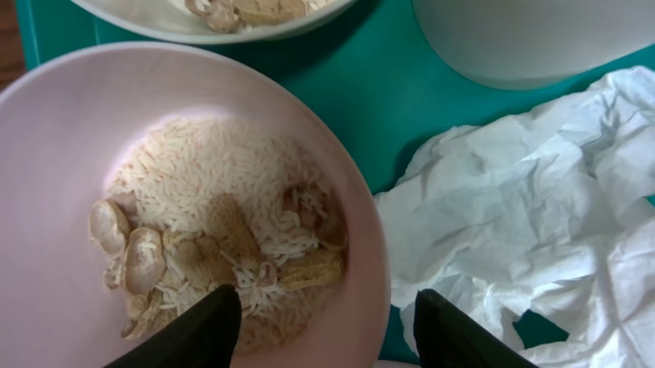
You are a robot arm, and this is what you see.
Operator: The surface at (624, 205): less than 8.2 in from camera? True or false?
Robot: true
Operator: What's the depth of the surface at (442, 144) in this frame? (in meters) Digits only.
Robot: 0.101
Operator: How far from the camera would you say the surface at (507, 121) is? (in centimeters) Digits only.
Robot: 9.6
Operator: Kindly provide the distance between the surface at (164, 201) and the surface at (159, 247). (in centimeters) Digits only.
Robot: 1.6
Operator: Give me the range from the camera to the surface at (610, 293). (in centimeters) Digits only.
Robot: 8.9
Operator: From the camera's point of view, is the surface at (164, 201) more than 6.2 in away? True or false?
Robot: false
